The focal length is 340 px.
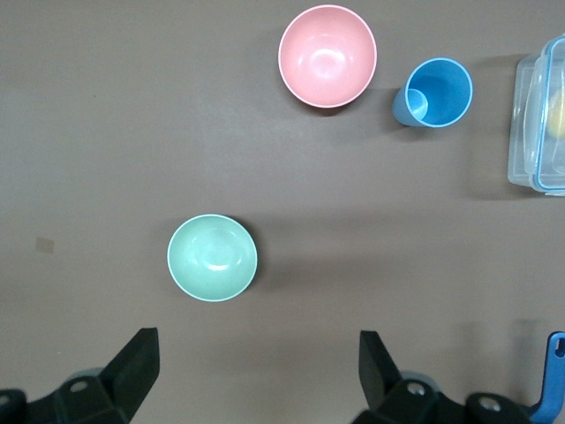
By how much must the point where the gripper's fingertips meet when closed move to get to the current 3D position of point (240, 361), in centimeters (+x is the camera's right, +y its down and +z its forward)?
(-6.6, 19.7, 42.6)

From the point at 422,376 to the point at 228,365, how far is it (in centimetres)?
32.7

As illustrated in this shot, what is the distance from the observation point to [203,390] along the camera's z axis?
1.966 ft

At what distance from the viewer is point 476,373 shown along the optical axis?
1.910 feet

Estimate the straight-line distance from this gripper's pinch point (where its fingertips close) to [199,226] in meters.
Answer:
0.393

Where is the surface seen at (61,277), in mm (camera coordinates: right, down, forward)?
(-379, 109, 575)

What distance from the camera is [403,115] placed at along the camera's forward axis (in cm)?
47.2

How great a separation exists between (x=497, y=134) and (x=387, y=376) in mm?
536

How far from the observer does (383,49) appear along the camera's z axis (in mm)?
510

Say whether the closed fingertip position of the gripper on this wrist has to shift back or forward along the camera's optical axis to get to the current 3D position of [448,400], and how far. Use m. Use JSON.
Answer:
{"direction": "back", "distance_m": 0.058}

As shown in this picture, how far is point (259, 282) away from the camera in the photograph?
57.0cm

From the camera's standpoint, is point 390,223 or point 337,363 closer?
point 390,223

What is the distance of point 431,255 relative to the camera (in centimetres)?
55.4

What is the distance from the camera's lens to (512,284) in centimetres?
55.9

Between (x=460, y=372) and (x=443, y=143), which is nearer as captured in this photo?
(x=443, y=143)

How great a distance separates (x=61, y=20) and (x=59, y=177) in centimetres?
23.8

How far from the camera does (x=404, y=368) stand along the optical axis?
0.584m

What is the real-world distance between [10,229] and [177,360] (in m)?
0.356

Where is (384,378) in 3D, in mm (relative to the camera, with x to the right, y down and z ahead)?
(33, 55, 113)

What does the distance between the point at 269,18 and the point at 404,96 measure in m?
0.237

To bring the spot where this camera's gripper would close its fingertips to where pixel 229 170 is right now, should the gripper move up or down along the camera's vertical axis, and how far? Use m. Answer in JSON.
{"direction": "up", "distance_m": 0.129}

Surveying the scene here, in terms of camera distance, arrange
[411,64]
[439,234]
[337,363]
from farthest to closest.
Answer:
1. [337,363]
2. [439,234]
3. [411,64]

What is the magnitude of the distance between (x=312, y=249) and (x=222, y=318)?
0.195 meters

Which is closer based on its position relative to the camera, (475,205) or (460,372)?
(475,205)

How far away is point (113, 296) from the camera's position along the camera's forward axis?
1.897ft

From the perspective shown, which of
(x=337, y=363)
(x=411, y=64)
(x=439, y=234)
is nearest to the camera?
(x=411, y=64)

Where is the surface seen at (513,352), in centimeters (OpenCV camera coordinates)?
(38.9, 23.6, 57.5)
